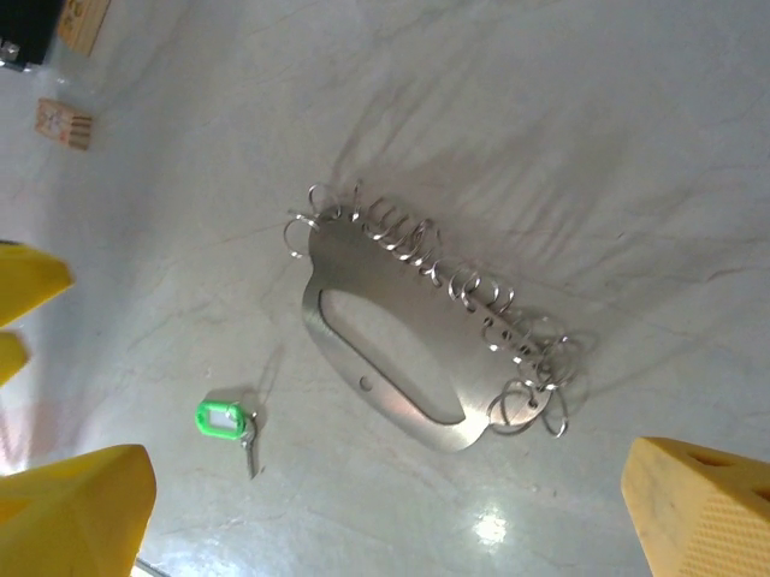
distance from fingertips to the small wooden block @ <60, 123>:
42.4 cm
